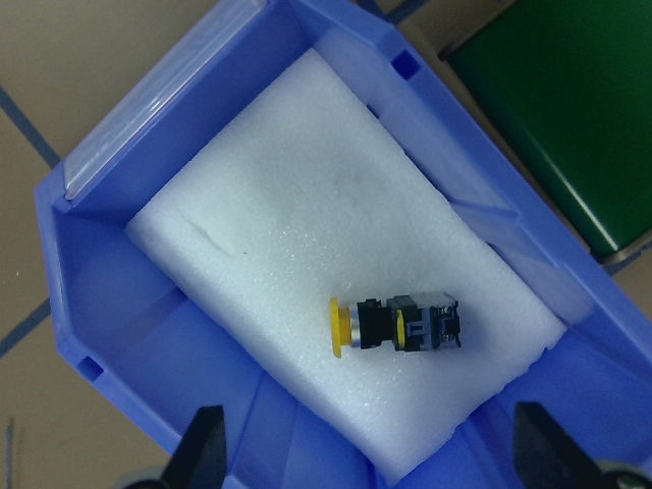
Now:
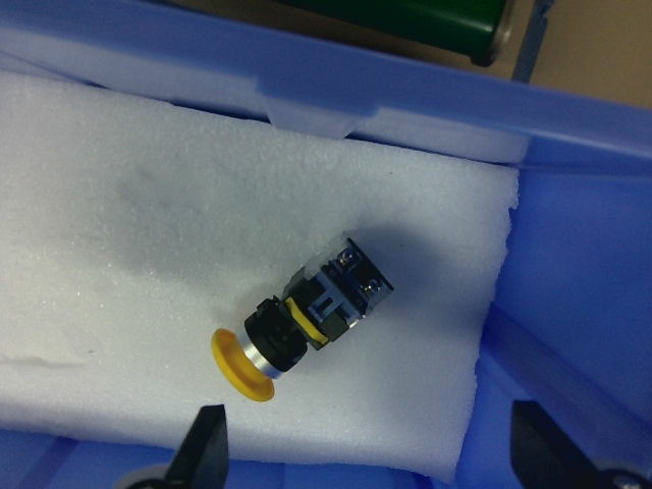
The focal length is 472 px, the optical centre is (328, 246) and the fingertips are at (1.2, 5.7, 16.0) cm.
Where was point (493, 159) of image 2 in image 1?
[558, 312]
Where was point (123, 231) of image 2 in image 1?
[320, 200]
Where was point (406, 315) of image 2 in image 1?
[443, 366]
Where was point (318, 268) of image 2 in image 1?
[428, 305]
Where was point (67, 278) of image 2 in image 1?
[267, 203]
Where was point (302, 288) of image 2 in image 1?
[411, 310]
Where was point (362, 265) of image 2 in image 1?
[452, 321]
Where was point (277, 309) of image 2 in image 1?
[389, 311]
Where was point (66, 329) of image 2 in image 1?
[241, 230]
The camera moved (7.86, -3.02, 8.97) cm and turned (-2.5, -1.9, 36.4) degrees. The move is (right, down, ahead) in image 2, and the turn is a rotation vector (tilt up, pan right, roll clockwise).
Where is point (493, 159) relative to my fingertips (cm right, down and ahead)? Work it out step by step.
Same point in image 1: (558, 312)
Lens distortion: small
With the camera's turn undone = (558, 312) rotated by (2.5, 1.9, -36.4) degrees = (565, 137)
Disparity in x = 565 − 493 = 72 px
Pixels from centre = 565 − 328 = 237 px
Depth = (focal length × move right − pixels from centre × move ahead) / disparity = (472 × 7.86 − 237 × 8.97) / 72 = (3709.92 − 2125.89) / 72 = 1584.03 / 72 = 22.0 cm
Right of the camera = (x − centre x) × depth / focal length = (493 − 328) × 22.0 / 472 = 7.7 cm
Down from the camera = (y − centre y) × depth / focal length = (159 − 246) × 22.0 / 472 = -4.1 cm
From the fingertips = (right, down, depth) − fingertips = (7.7, -4.1, 22.0) − (1.2, 5.7, 16.0) = (6.5, -9.8, 6.0) cm
Between the fingers? no
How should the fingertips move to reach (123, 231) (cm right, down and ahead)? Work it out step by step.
Same point in image 1: (320, 200)
Lens distortion: small
With the camera's turn undone = (320, 200) rotated by (2.5, 1.9, -36.4) degrees = (302, 190)
Disparity in x = 302 − 123 = 179 px
Pixels from centre = 302 − 328 = -26 px
Depth = (focal length × move right − pixels from centre × move ahead) / disparity = (472 × 7.86 − (-26) × 8.97) / 179 = (3709.92 − (-233.22)) / 179 = 3943.14 / 179 = 22.0 cm
Right of the camera = (x − centre x) × depth / focal length = (123 − 328) × 22.0 / 472 = -9.6 cm
Down from the camera = (y − centre y) × depth / focal length = (231 − 246) × 22.0 / 472 = -0.7 cm
From the fingertips = (right, down, depth) − fingertips = (-9.6, -0.7, 22.0) − (1.2, 5.7, 16.0) = (-10.8, -6.4, 6.0) cm
Between the fingers? no
